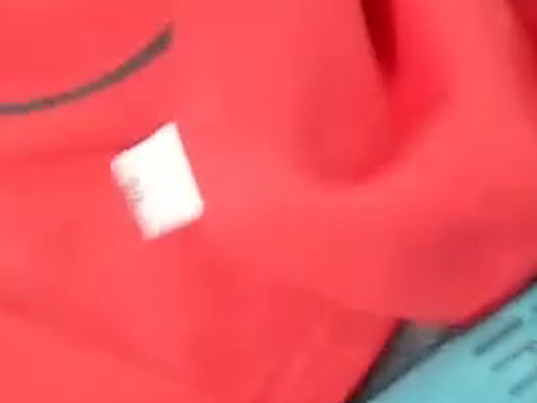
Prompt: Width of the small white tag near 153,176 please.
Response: ~0.6 inches

